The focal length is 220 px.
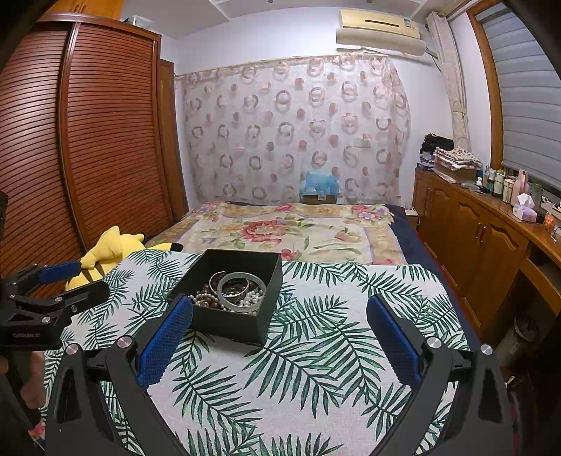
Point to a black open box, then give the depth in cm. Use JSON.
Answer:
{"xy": [228, 323], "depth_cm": 23.4}

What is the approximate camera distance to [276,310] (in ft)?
0.969

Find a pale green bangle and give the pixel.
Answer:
(242, 293)

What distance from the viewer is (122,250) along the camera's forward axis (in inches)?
25.26

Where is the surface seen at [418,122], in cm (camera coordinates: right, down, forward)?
(135.1, -111.4, 156.4)

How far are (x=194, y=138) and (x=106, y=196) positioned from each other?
1502 millimetres

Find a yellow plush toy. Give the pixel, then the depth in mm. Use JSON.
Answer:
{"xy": [108, 249], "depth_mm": 595}

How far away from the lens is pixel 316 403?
0.168 meters

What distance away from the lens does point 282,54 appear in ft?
5.054

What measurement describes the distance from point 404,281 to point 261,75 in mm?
2163

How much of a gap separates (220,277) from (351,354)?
21.9 centimetres

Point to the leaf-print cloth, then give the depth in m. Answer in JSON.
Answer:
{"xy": [315, 350], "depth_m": 0.230}

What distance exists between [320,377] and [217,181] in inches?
90.08

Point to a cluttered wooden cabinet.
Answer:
[490, 246]

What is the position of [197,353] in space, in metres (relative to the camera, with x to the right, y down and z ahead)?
(-0.103, 0.147, 0.231)

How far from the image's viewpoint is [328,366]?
20.8cm

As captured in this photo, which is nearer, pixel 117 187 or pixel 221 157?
pixel 117 187

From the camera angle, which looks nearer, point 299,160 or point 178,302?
point 178,302

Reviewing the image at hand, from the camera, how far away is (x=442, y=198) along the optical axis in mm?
1320

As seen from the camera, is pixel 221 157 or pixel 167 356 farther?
pixel 221 157

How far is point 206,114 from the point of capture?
75.29 inches

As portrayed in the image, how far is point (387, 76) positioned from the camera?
4.707ft
